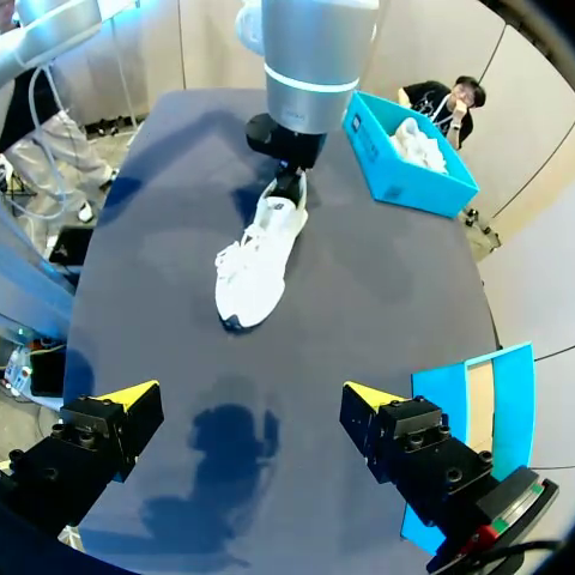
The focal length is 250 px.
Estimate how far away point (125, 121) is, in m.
1.728
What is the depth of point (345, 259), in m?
0.468
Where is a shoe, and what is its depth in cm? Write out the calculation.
Pixel: (250, 266)
Edges: (231, 329), (275, 196)
Size in the image = √((275 − 231)² + (329 − 196)²) = 140 px
True size ≈ 22.7 cm
Depth = focal length × true size ÷ size in the image = 250 × 22.7 ÷ 140 = 40.5 cm
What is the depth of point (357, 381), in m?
0.385
